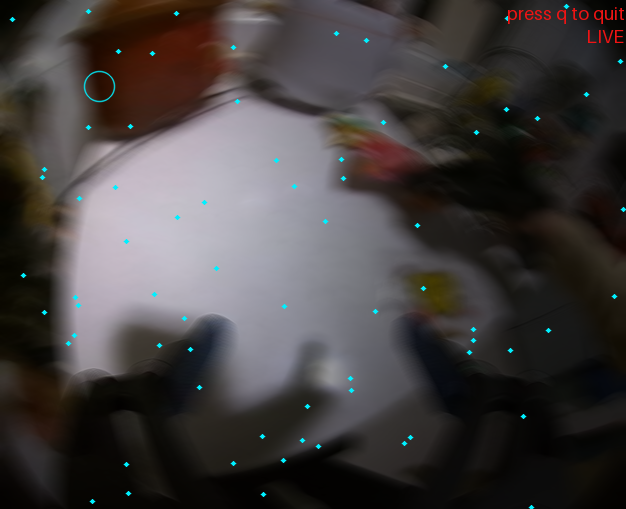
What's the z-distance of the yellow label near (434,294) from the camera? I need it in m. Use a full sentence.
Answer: The z-distance from the camera to the yellow label near (434,294) is 0.229 m.
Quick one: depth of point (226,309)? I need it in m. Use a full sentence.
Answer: The picture puts point (226,309) at a depth of 0.173 m.
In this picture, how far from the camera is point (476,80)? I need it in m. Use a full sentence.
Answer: The z-distance from the camera to point (476,80) is 0.421 m.
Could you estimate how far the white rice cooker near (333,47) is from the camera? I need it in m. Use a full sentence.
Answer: Looking through the camera, the white rice cooker near (333,47) is about 0.223 m away.
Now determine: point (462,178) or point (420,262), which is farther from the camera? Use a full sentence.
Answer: Of point (462,178) and point (420,262), the one with the larger depth is point (420,262).
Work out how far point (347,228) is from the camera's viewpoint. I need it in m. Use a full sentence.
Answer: From the viewpoint of this photo, point (347,228) is 0.240 m away.
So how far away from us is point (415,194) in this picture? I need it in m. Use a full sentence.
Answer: The depth of point (415,194) is 0.236 m.
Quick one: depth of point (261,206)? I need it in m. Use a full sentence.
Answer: In this image, the depth of point (261,206) is roughly 0.226 m.
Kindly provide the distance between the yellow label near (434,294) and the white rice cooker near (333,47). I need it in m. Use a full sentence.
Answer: distance from the yellow label near (434,294) to the white rice cooker near (333,47) is roughly 0.321 m
